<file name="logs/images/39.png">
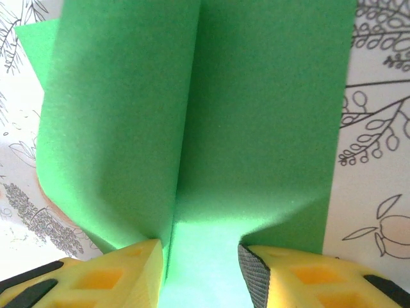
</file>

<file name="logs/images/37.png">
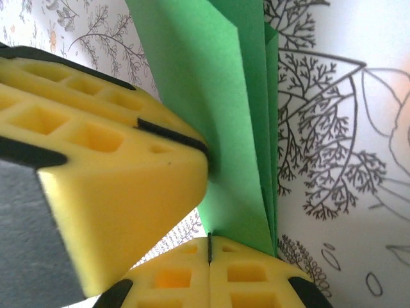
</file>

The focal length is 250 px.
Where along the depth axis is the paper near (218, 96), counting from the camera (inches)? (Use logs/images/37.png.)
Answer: Approx. 2.6 inches.
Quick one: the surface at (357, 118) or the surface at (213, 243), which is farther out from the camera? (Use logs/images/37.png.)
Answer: The surface at (213, 243).
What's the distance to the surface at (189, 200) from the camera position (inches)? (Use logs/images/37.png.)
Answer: Approx. 2.7 inches.
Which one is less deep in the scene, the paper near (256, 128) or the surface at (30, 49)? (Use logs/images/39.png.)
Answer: The paper near (256, 128).
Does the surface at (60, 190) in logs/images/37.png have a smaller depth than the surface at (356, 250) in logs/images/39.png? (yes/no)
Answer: Yes.
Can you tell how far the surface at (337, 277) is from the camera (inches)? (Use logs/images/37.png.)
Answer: Approx. 2.6 inches.
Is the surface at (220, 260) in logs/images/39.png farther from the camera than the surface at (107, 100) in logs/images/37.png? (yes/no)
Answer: Yes.
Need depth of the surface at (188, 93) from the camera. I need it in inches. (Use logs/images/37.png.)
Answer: Approx. 3.1 inches.
